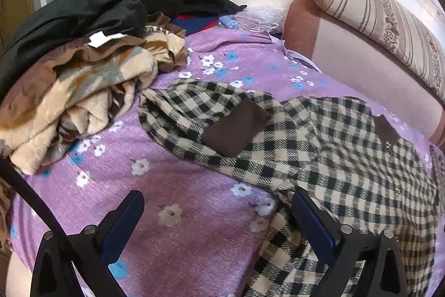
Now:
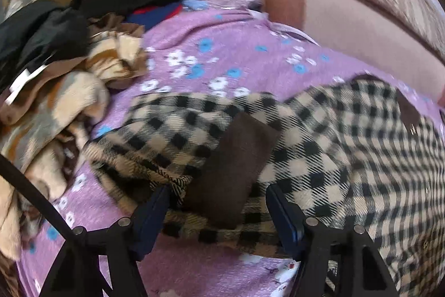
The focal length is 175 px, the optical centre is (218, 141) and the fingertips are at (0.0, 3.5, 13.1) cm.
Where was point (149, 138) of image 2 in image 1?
[186, 100]
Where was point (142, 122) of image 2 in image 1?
[183, 91]
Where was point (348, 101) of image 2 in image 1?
[328, 109]
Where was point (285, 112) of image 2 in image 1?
[277, 104]
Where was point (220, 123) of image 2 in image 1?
[234, 101]
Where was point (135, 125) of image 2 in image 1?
[178, 91]
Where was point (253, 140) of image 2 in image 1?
[253, 115]
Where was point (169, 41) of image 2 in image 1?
[205, 47]
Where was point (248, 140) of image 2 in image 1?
[250, 115]
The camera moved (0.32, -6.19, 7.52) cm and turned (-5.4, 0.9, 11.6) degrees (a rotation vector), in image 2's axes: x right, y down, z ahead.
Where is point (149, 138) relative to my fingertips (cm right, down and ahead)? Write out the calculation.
In image 1: (186, 100)
Lens distortion: small
Without the rotation = (186, 100) rotated by (5.4, -0.9, -11.6) degrees = (173, 90)
Parallax in y = 90 - 138 = -48 px
Pixels from centre = 90 - 141 = -51 px
Depth = (focal length × move down - pixels from centre × move ahead) / parallax = (175 × (-6.19) - (-51) × 7.52) / (-48) = (-1083.25 - (-383.52)) / (-48) = -699.73 / (-48) = 14.6 cm
Right of the camera ≈ -6.0 cm
Down from the camera ≈ -0.2 cm
Offset = (right, down, depth) - fingertips = (-6.0, -0.2, 14.6) - (0.0, 3.5, 13.1) = (-6.0, -3.7, 1.5) cm
Between the fingers? no
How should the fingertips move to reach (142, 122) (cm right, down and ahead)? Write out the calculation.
In image 1: (183, 91)
Lens distortion: small
Without the rotation = (183, 91) rotated by (5.4, -0.9, -11.6) degrees = (168, 81)
Parallax in y = 81 - 122 = -41 px
Pixels from centre = 81 - 141 = -60 px
Depth = (focal length × move down - pixels from centre × move ahead) / parallax = (175 × (-6.19) - (-60) × 7.52) / (-41) = (-1083.25 - (-451.2)) / (-41) = -632.05 / (-41) = 15.4 cm
Right of the camera ≈ -7.1 cm
Down from the camera ≈ -1.8 cm
Offset = (right, down, depth) - fingertips = (-7.1, -1.8, 15.4) - (0.0, 3.5, 13.1) = (-7.1, -5.3, 2.3) cm
Between the fingers? no
